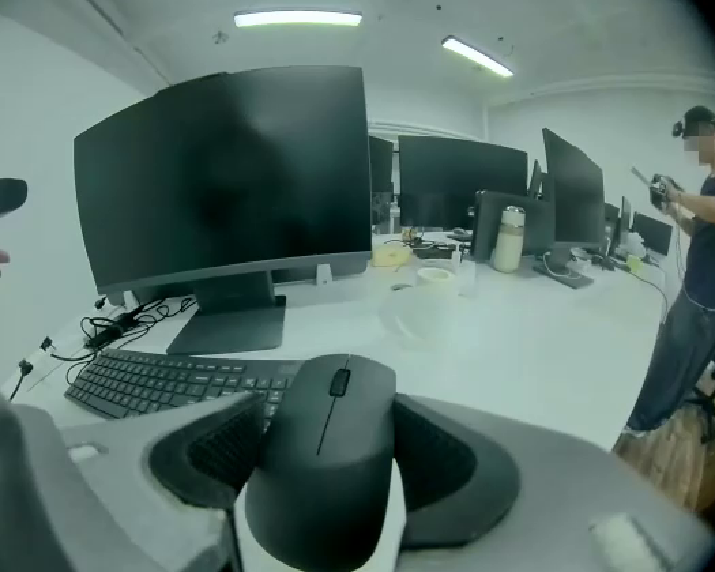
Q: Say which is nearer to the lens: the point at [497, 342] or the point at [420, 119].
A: the point at [497, 342]
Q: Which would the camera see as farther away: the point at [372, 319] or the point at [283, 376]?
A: the point at [372, 319]
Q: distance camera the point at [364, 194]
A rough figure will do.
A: 0.31 m
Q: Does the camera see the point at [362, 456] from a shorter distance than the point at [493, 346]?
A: yes
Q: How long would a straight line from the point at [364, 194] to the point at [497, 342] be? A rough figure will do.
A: 0.33 m
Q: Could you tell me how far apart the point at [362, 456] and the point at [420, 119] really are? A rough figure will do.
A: 4.07 m
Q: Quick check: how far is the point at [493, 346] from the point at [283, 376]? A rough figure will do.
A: 0.33 m
